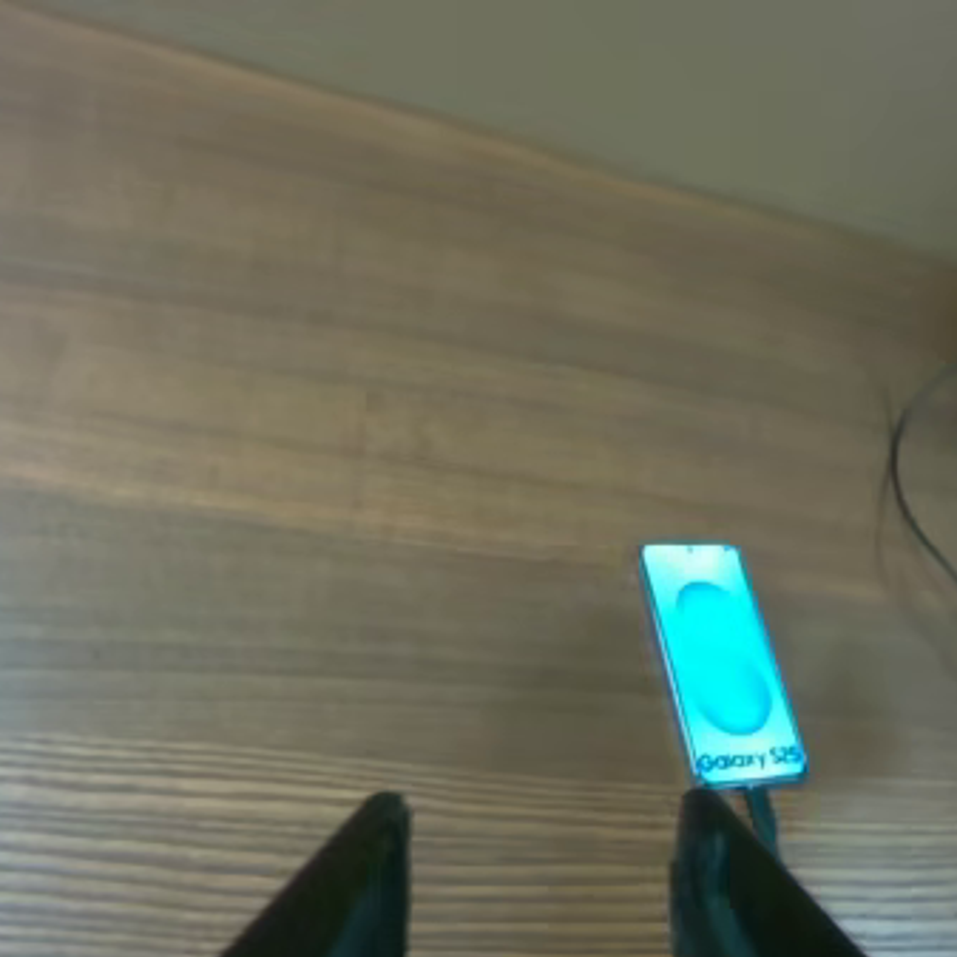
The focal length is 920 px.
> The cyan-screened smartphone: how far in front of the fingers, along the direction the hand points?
I'd say 33.4 centimetres.
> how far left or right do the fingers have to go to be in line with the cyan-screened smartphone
10.0 centimetres to the right to line up with the cyan-screened smartphone.
